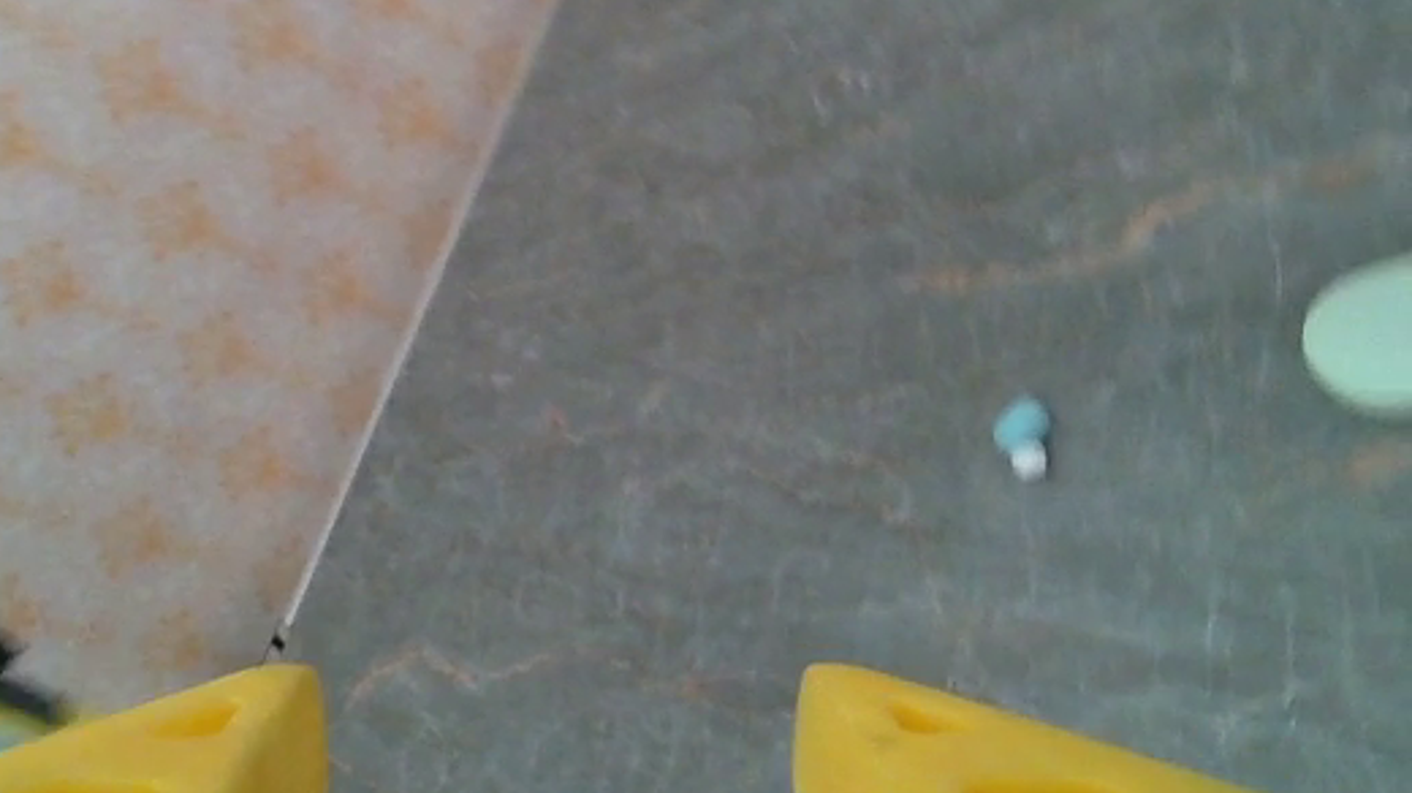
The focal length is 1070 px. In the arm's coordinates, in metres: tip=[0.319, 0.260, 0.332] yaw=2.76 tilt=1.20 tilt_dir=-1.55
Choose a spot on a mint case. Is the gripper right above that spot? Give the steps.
Mint case: pixel (1375, 338)
Going straight down, the gripper lands: below the image
Error right in the image ~ 0.051 m
Error up in the image ~ 0.140 m
Image right, in the arm's axes = (cos(yaw), sin(yaw)) = (cos(2.76), sin(2.76)) = (-0.928, 0.372)
Image up, in the arm's axes = (-sin(yaw), cos(yaw)) = (-0.372, -0.928)
Move = error right * image right + error up * image up = 0.051 * (-0.928, 0.372) + 0.140 * (-0.372, -0.928) = (-0.099, -0.111) m
Target = tip + move = (0.319, 0.260) + (-0.099, -0.111) = (0.220, 0.149) m
Length of the move = sqrt((-0.099)**2 + (-0.111)**2) = 0.149 m
Lined up (within 0.02 m)? 0.149 >= 0.02, so no
